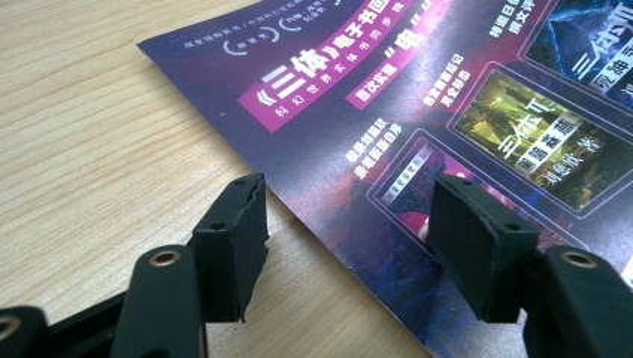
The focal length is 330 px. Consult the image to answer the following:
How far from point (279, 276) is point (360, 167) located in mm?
44

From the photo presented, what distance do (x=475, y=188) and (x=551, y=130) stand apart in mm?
51

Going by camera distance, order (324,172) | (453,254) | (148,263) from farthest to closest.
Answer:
(324,172) → (453,254) → (148,263)

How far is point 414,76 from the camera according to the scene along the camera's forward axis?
135 millimetres

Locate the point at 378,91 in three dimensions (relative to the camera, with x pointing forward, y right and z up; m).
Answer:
(0.132, 0.025, 0.036)

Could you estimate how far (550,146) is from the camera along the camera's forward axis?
10.7cm

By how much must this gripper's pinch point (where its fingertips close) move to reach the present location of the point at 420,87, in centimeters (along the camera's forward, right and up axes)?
(1.8, 3.2, 4.5)

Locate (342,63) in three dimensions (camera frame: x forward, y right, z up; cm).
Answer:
(14.6, 1.1, 5.3)

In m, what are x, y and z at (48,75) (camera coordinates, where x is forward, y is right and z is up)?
(0.152, -0.127, 0.050)

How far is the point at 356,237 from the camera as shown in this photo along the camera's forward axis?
9.6cm

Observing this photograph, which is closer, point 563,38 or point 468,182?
point 468,182

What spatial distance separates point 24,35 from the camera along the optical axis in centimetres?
16.7

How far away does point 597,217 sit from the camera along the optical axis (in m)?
0.094

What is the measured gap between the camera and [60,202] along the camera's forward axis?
0.380 feet

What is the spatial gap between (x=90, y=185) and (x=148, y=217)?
2.8 centimetres

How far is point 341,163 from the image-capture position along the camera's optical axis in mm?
110

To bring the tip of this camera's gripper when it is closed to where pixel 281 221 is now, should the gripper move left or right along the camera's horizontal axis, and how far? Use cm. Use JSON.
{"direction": "left", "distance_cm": 2.1}

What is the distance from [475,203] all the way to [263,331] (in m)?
0.069

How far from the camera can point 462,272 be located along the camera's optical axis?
0.256 feet

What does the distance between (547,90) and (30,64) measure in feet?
0.748

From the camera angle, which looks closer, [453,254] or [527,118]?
[453,254]

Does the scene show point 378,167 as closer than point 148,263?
No

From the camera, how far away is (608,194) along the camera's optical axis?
97 mm

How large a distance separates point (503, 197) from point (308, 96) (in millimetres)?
81

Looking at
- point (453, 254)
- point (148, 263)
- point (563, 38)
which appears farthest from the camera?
point (563, 38)

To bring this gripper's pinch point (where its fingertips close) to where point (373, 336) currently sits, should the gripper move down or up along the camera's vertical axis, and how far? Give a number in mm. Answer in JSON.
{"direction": "down", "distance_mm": 39}

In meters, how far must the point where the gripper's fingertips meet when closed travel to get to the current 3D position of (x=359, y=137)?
0.024
